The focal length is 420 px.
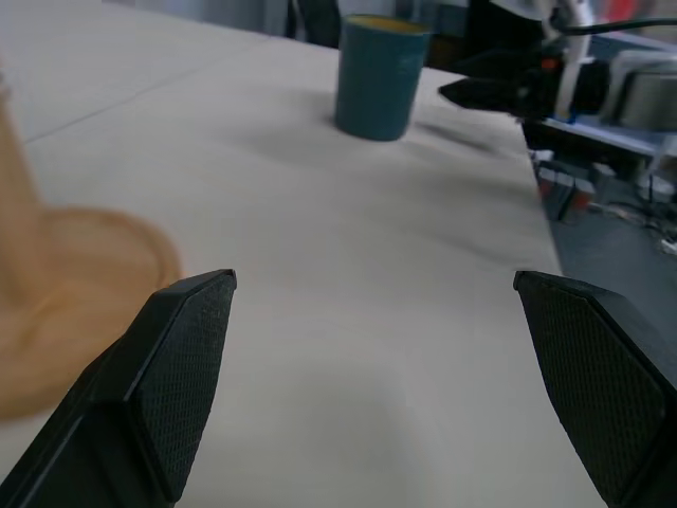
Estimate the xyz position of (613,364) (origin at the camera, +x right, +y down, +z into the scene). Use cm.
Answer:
(4.4, 1.8, 6.6)

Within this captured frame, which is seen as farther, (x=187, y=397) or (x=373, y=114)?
(x=373, y=114)

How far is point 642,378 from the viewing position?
60 mm

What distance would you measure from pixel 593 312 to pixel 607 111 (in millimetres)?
368

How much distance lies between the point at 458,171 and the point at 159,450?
13.94 inches

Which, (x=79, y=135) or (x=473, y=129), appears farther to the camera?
(x=473, y=129)

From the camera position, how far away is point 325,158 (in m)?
0.356

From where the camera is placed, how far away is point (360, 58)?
359mm

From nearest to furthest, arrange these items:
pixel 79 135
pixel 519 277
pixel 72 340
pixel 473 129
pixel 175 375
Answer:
pixel 175 375 → pixel 519 277 → pixel 72 340 → pixel 79 135 → pixel 473 129

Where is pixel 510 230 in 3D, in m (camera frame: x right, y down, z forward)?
(0.127, -0.019, 0.308)

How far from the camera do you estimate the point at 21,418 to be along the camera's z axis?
5.87 inches

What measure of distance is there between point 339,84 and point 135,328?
367 mm

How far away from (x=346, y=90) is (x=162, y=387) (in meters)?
0.366

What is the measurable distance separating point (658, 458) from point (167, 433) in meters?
0.073

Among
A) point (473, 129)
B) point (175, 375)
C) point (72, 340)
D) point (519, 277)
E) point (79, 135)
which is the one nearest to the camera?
point (175, 375)

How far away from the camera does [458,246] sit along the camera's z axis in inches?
11.04

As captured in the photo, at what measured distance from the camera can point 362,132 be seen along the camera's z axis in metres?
0.398

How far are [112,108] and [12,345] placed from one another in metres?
0.287

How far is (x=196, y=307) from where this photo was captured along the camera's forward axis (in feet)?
0.255

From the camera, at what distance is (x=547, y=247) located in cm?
29.6

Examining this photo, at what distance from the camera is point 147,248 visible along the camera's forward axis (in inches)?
8.56

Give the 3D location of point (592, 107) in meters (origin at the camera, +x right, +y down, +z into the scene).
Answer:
(0.224, -0.131, 0.364)

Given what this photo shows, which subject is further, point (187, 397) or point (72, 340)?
point (72, 340)
